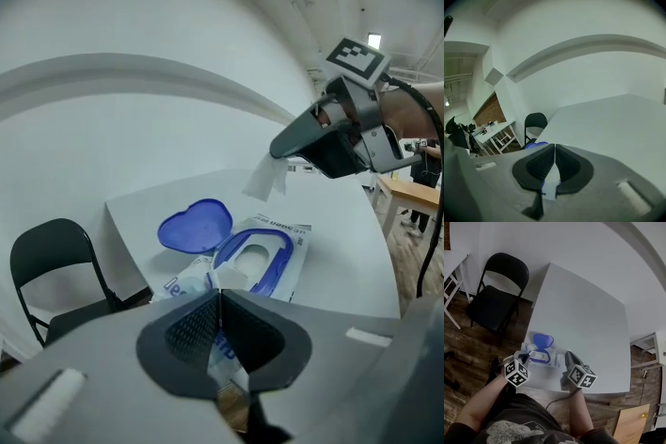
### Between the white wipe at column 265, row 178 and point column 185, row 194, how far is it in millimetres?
379 mm

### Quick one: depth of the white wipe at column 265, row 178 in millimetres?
191 mm

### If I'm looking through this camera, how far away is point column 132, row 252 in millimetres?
213 mm

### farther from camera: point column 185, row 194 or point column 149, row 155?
point column 149, row 155

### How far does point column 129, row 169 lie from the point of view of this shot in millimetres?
651 mm

